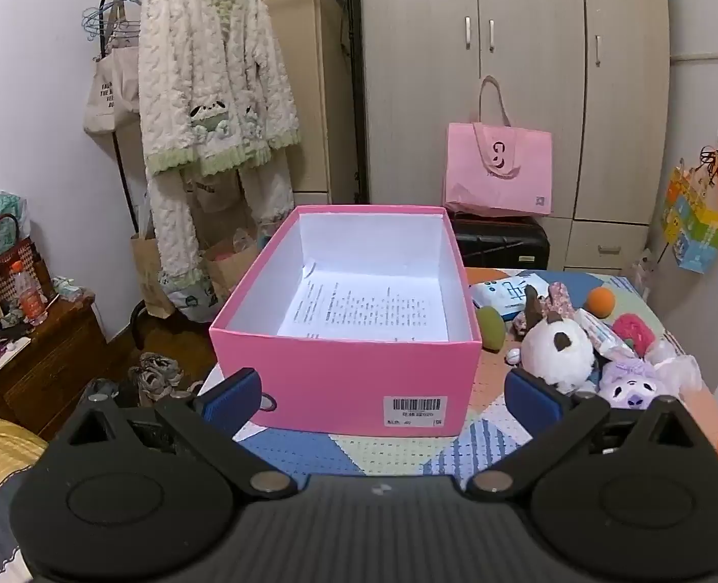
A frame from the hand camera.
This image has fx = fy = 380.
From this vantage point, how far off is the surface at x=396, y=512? 5.4 cm
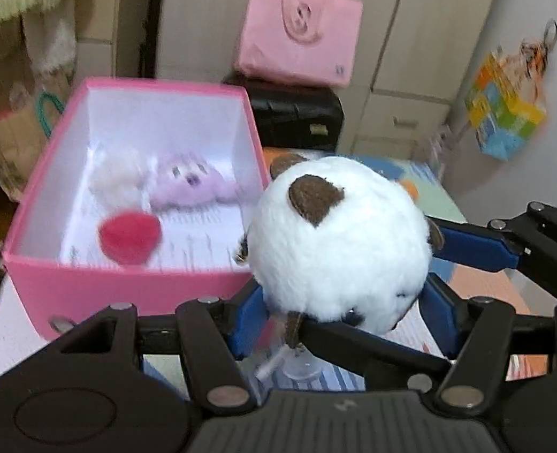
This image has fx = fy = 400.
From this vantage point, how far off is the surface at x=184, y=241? 41.1 cm
